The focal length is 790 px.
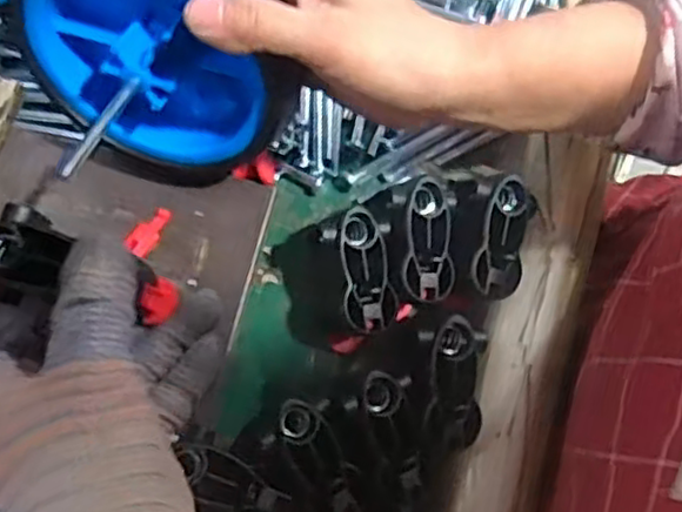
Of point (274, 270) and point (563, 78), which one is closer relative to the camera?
point (563, 78)

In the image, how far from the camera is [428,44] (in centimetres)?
32.6

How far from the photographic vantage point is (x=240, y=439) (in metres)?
0.418

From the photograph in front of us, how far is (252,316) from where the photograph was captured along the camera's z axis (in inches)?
17.11

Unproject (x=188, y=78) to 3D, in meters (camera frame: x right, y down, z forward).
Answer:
(-0.077, -0.091, 0.409)

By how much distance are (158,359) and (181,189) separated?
0.126m

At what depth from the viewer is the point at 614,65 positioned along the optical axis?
1.116 feet

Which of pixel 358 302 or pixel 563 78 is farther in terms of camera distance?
pixel 358 302

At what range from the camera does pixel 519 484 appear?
0.383m

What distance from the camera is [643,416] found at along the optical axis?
0.318 m

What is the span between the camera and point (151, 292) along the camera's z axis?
343 millimetres

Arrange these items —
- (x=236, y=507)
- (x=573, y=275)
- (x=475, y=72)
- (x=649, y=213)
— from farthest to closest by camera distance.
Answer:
1. (x=649, y=213)
2. (x=573, y=275)
3. (x=236, y=507)
4. (x=475, y=72)

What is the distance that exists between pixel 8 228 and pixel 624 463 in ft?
0.852

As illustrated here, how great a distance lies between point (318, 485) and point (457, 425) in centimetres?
7.0

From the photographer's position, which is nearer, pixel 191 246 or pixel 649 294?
pixel 649 294

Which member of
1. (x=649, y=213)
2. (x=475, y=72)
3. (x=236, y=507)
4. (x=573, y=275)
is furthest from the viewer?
(x=649, y=213)

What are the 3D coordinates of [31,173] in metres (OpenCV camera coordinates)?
(-0.166, -0.045, 0.444)

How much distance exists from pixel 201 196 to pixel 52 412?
187mm

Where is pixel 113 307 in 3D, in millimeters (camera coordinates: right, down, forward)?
(-79, 18, 287)

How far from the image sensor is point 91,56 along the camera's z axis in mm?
398

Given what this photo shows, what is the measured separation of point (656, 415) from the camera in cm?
31.2

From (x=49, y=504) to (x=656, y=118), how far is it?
0.293m

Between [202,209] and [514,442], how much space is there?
0.667ft
